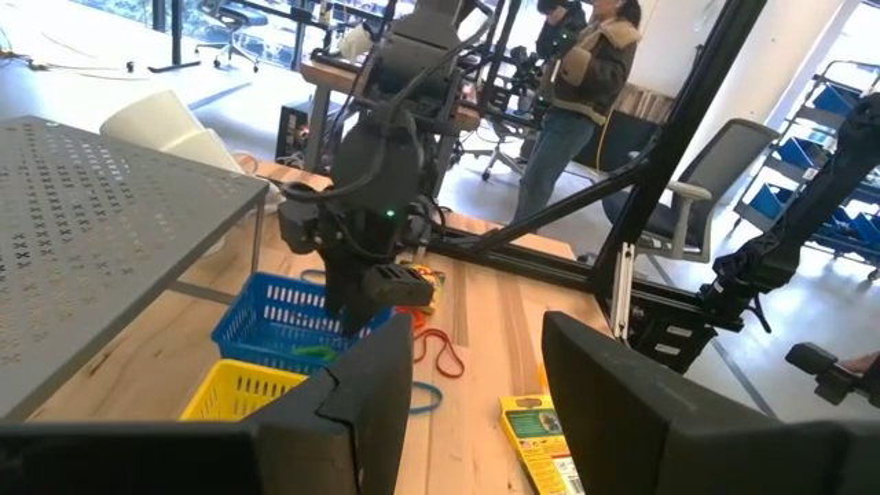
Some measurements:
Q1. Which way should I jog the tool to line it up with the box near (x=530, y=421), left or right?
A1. right

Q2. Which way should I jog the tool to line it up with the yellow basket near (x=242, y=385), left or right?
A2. left

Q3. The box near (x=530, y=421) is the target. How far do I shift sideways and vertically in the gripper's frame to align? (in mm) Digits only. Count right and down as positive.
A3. 79, 266

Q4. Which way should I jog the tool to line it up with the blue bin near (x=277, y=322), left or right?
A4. left

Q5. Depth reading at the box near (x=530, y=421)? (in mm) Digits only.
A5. 458

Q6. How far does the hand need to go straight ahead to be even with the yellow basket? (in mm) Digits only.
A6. 206

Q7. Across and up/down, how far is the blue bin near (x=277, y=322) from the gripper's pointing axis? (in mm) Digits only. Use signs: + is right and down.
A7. -192, 182

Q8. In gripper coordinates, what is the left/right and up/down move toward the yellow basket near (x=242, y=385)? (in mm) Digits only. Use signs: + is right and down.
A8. -174, 171

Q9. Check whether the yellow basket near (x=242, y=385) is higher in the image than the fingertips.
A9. no

